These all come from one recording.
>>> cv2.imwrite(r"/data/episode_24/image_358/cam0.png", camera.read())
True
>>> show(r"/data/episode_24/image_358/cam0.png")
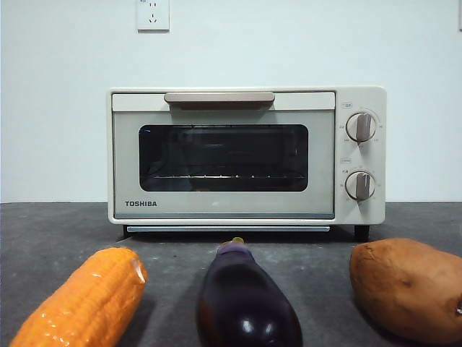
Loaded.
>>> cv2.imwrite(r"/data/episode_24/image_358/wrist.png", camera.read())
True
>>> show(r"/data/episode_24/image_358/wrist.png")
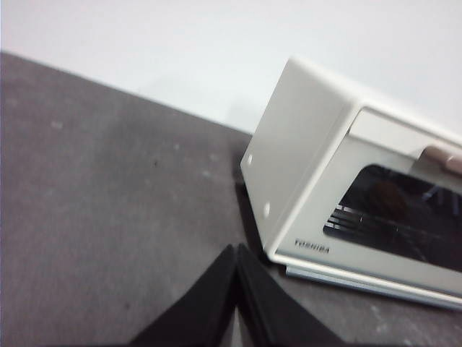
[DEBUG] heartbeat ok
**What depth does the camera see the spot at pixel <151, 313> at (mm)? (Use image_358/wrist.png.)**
262

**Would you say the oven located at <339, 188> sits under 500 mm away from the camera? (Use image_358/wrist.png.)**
Yes

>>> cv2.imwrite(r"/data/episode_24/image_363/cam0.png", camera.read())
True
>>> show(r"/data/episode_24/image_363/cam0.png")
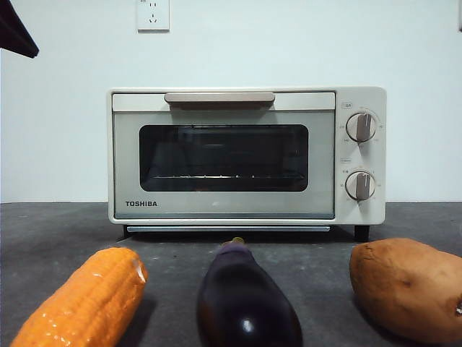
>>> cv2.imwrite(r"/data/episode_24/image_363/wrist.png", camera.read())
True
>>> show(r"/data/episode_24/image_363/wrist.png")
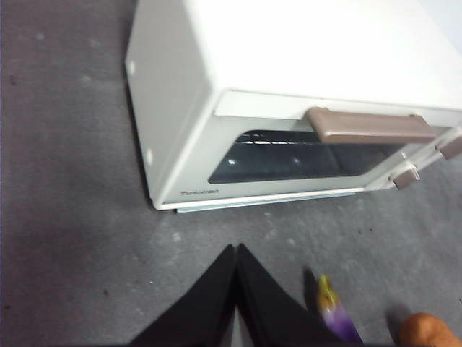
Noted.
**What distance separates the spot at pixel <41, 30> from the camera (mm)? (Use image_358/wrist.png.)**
625

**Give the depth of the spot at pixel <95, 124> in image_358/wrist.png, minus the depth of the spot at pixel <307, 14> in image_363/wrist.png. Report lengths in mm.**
227

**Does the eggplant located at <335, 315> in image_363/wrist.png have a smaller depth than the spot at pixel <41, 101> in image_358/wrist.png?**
Yes

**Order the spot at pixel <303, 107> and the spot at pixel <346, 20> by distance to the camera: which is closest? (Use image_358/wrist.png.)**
spot at pixel <303, 107>

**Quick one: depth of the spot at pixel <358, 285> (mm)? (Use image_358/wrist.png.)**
369

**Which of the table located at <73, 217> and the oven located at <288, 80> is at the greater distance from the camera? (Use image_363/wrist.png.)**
table

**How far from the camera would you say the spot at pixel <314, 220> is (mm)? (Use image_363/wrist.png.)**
450

